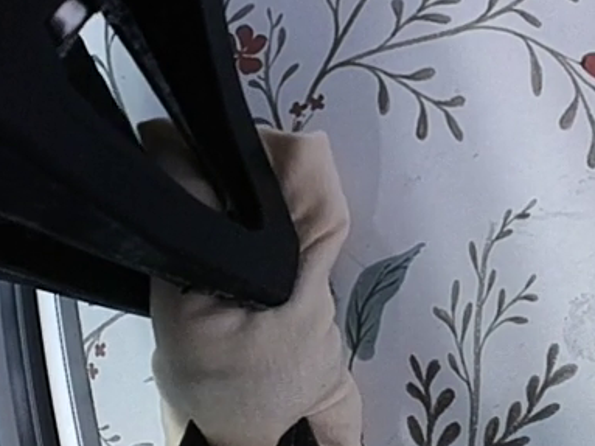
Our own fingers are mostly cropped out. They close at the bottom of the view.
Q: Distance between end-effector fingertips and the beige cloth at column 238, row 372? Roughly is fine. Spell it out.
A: nineteen millimetres
